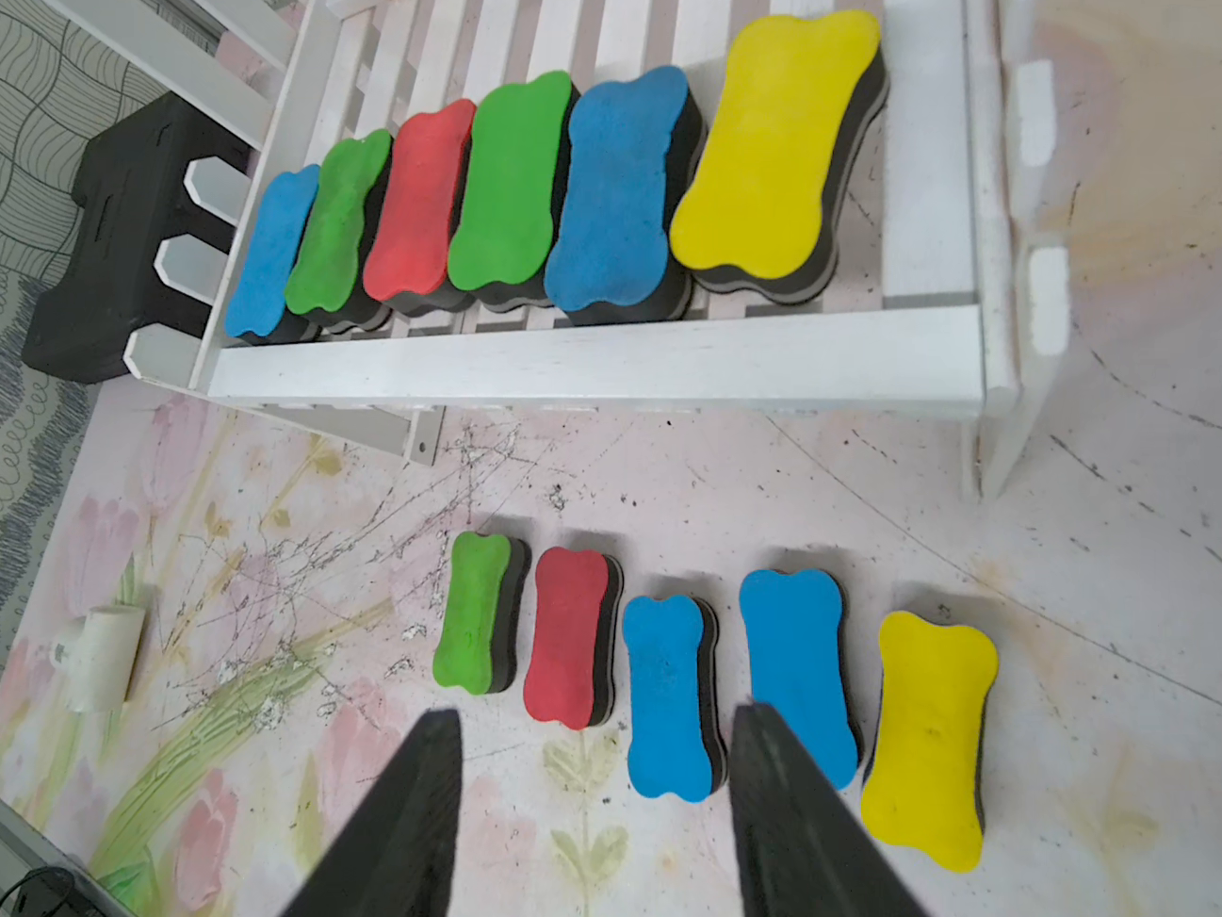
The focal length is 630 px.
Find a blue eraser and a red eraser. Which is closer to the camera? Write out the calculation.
Blue eraser: at (789, 605), depth: about 25.0 cm
Red eraser: at (569, 691), depth: about 28.3 cm
Comparison: 25.0 < 28.3
Closer: blue eraser
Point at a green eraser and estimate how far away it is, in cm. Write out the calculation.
Position in the image: (475, 656)
Edges: (446, 608), (516, 619)
Apparent span = sqrt((516 - 446)^2 + (619 - 608)^2) = 71 px
Actual span: about 3.8 cm
Depth = focal length * actual span / apparent span = 630 * 3.8 / 71 = 33.7 cm
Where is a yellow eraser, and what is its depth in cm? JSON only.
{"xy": [920, 797], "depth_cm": 21.1}
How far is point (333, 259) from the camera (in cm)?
23.2
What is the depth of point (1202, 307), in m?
0.231
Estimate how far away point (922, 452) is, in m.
0.260
